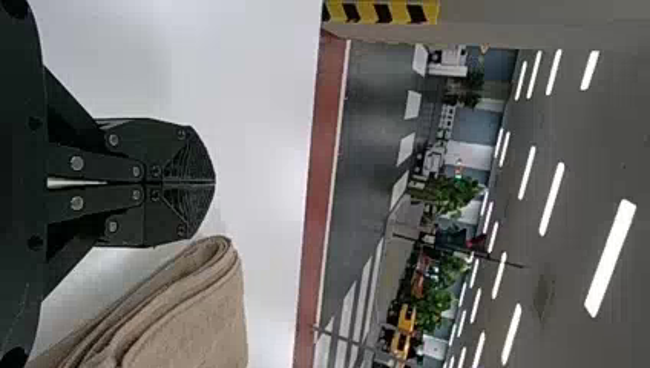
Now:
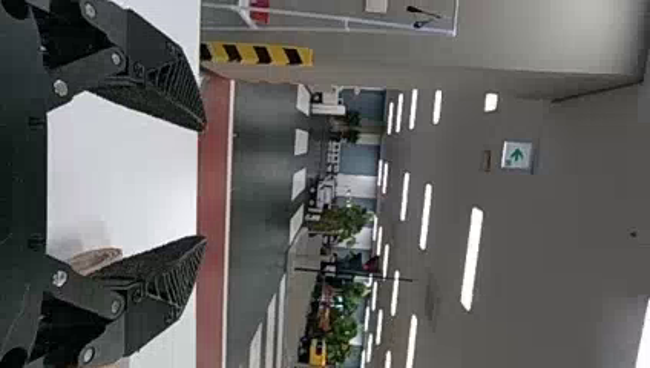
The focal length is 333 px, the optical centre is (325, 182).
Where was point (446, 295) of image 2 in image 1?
[565, 293]
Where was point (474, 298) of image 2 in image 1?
[603, 304]
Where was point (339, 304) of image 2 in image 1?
[434, 275]
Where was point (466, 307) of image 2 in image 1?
[591, 312]
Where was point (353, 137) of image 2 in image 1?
[472, 101]
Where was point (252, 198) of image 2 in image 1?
[357, 162]
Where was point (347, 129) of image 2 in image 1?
[465, 92]
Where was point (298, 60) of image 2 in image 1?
[421, 18]
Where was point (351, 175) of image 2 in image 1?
[464, 143]
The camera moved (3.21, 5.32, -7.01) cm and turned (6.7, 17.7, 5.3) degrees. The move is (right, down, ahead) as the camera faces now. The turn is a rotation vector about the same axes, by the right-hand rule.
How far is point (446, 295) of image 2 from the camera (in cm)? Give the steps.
In image 1: (565, 293)
Lens distortion: small
With the camera's turn undone = (565, 293) rotated by (-6.7, -17.7, -5.3) degrees = (449, 301)
Parallax in y = 301 - 295 = 6 px, too small to triangulate
Depth ≈ 494.1 cm
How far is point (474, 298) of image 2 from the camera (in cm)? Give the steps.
In image 1: (603, 304)
Lens distortion: small
With the camera's turn undone = (603, 304) rotated by (-6.7, -17.7, -5.3) degrees = (477, 305)
Parallax in y = 305 - 298 = 7 px, too small to triangulate
Depth ≈ 394.2 cm
